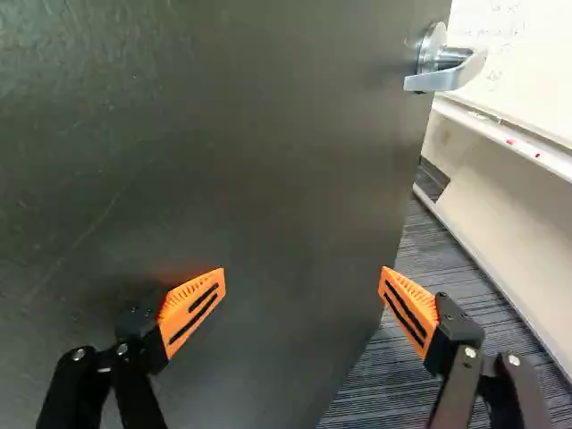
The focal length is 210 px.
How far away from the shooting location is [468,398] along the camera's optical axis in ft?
0.26

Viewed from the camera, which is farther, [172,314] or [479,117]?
[479,117]

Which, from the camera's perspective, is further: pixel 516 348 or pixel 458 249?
pixel 458 249

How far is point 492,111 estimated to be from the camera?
808 mm

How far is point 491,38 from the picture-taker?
0.75m

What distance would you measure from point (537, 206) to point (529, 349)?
576mm

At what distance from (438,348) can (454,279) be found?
1.25 meters

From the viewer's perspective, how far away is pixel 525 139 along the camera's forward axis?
704 millimetres

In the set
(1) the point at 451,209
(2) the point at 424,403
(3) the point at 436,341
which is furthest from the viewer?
(1) the point at 451,209

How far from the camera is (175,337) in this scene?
0.414 ft

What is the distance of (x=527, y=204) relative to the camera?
0.85 meters

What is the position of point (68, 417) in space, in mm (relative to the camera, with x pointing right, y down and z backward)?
(-83, 72, -73)

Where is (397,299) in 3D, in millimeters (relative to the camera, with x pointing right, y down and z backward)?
(74, 55, -152)

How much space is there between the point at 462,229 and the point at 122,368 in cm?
152.1

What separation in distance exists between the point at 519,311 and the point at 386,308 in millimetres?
533

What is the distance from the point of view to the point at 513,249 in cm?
92.3

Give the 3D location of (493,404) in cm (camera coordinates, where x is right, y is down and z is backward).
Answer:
(9.4, 8.5, -9.5)

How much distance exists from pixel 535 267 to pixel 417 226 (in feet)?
1.97

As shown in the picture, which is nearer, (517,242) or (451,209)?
(517,242)

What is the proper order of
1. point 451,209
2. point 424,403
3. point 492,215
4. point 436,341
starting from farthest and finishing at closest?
point 451,209 → point 492,215 → point 424,403 → point 436,341

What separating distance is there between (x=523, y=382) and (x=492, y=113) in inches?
43.47

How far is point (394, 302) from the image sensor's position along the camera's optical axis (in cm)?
15.7

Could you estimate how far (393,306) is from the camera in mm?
159
